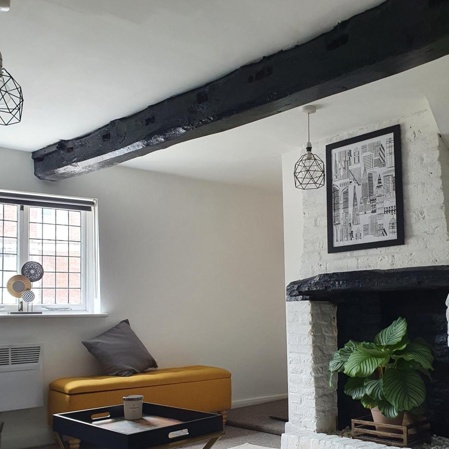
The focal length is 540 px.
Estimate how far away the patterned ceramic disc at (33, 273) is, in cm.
466.0
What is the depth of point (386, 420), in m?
3.939
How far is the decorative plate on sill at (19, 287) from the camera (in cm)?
450.8
